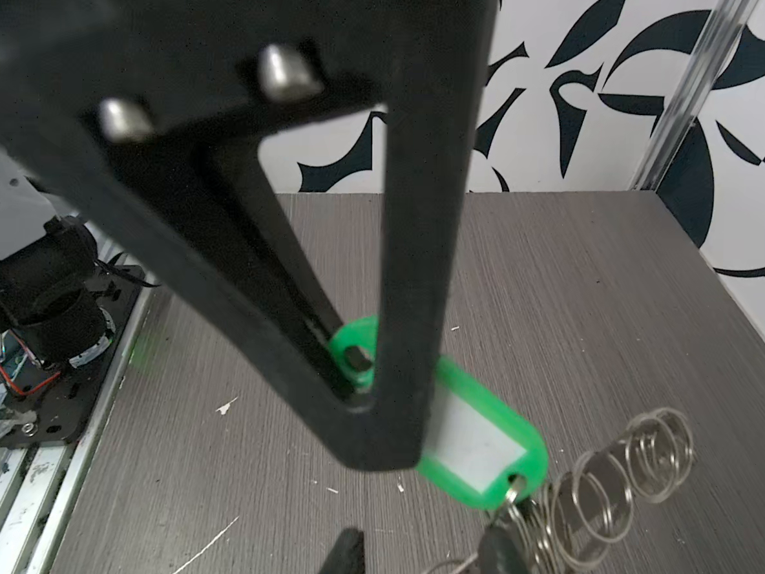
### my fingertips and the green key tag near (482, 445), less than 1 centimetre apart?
No

